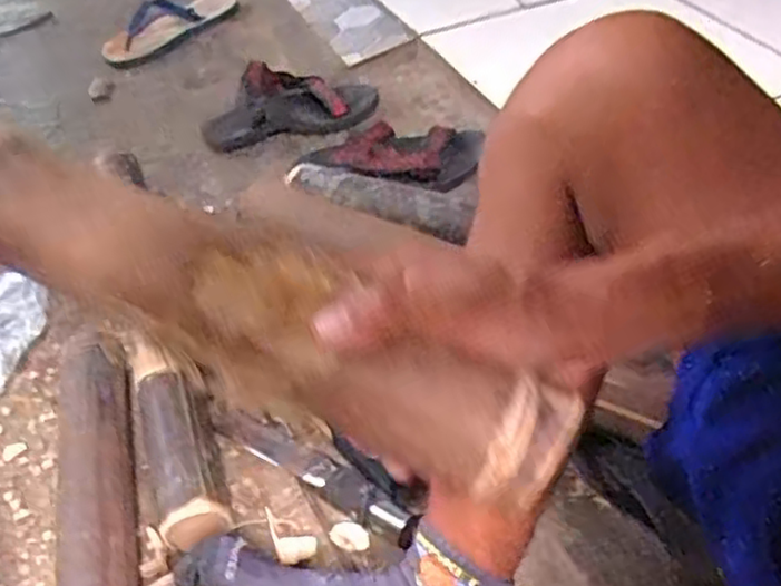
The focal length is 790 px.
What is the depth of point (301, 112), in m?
1.13
